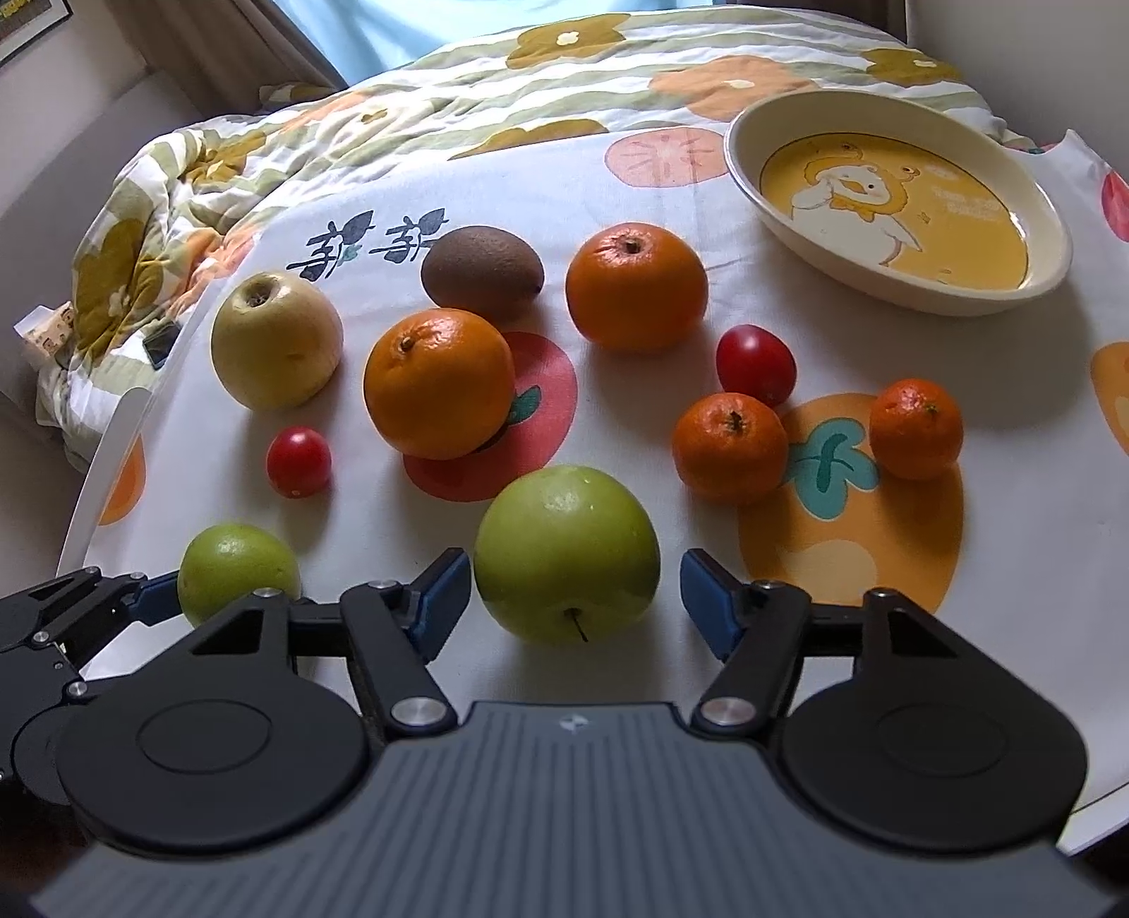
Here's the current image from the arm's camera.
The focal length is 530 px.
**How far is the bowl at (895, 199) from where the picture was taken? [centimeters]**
The depth is 23.6 cm.

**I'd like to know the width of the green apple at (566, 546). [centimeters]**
Roughly 4.8 cm.

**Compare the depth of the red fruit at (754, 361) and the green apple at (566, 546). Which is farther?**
That would be the red fruit.

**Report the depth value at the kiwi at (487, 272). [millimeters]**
About 232 mm from the camera.

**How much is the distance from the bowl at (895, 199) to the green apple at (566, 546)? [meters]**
About 0.271 m.

